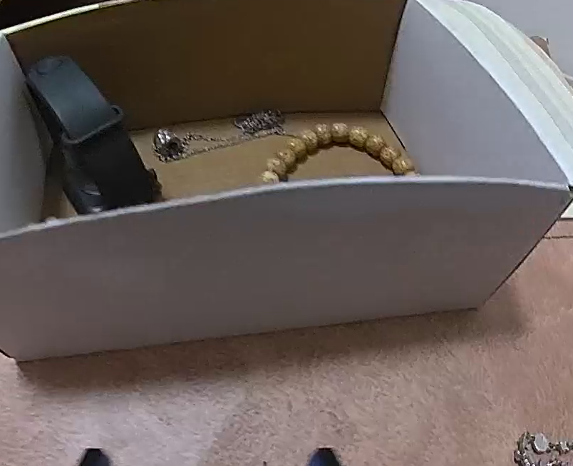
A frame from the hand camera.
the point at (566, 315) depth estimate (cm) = 16.6
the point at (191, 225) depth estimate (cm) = 9.2
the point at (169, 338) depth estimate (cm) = 13.7
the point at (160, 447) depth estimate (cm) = 11.9
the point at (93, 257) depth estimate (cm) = 9.3
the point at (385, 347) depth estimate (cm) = 14.8
